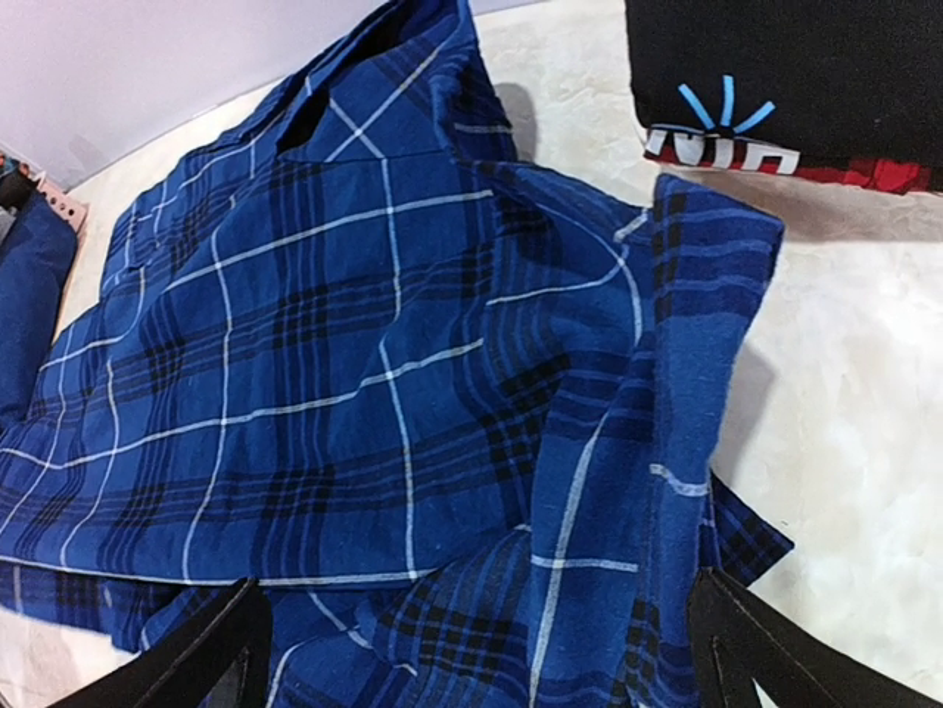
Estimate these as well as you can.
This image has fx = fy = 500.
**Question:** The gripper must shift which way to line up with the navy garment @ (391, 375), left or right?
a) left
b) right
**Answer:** a)

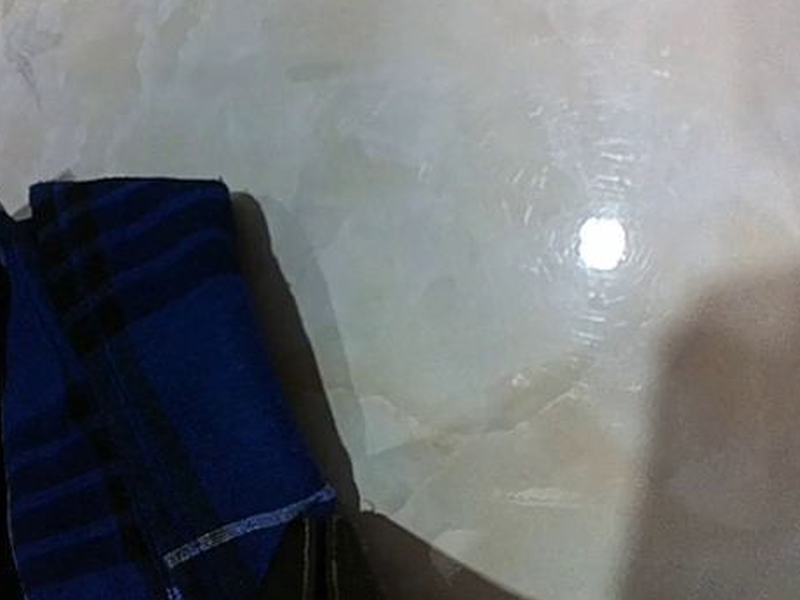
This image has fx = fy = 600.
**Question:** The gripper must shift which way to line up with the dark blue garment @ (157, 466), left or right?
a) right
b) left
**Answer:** b)

